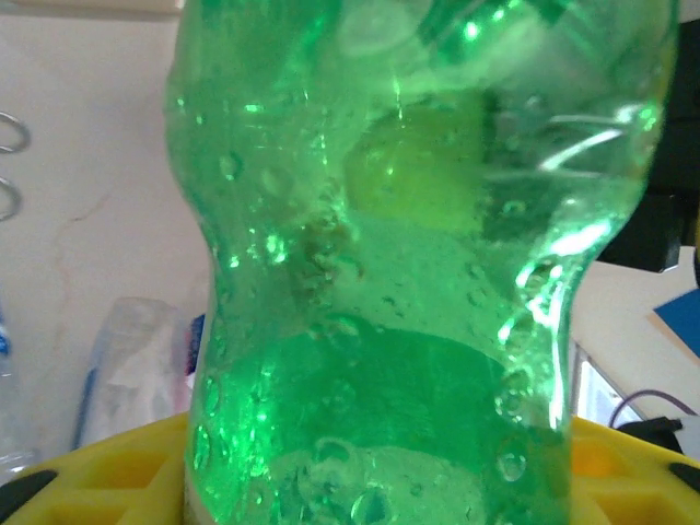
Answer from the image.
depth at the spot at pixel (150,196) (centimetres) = 38.4
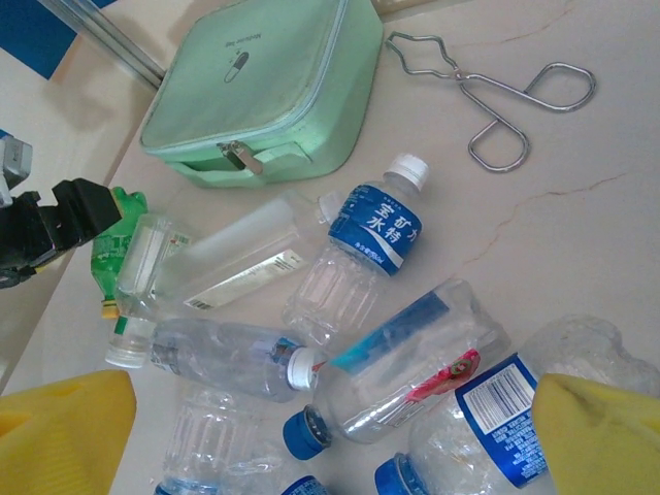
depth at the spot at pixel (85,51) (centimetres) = 68.0
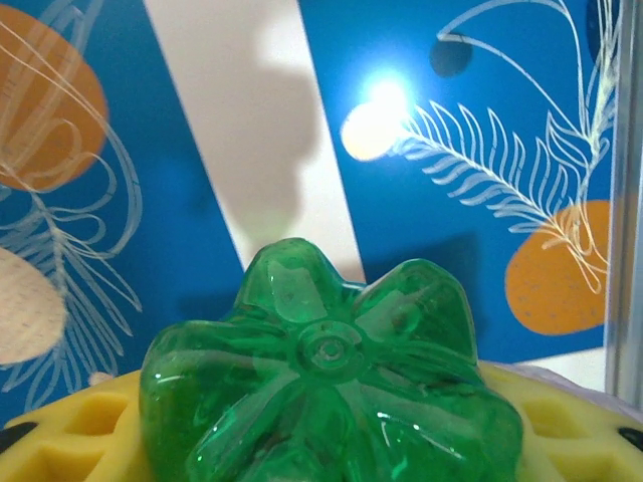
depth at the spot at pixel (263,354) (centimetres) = 6.3
